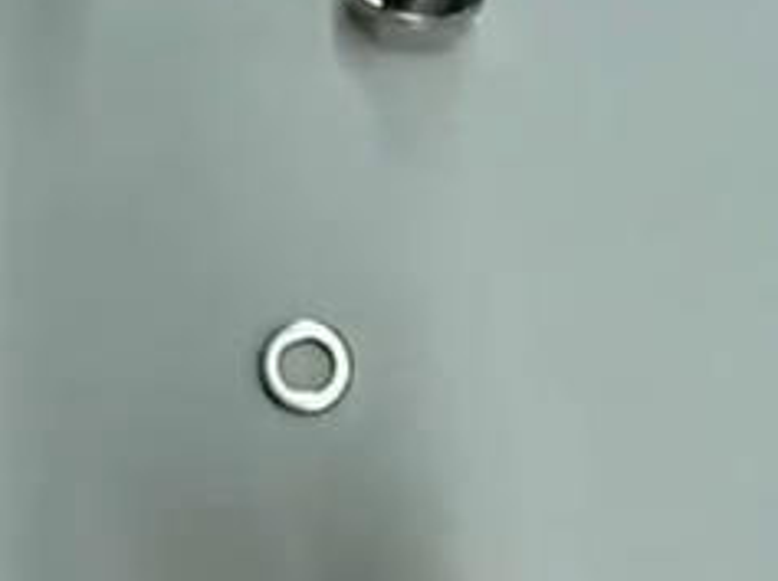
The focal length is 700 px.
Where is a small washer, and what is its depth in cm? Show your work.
Position in the image: (306, 402)
Opposite edges: (274, 335), (337, 398)
Apparent size = sqrt((337 - 274)^2 + (398 - 335)^2) = 89 px
Real size ≈ 1.8 cm
Depth = focal length * real size / apparent size = 700 * 1.8 / 89 = 14.2 cm
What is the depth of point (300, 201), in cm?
15.0
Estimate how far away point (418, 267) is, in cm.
14.9
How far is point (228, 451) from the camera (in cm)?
14.0
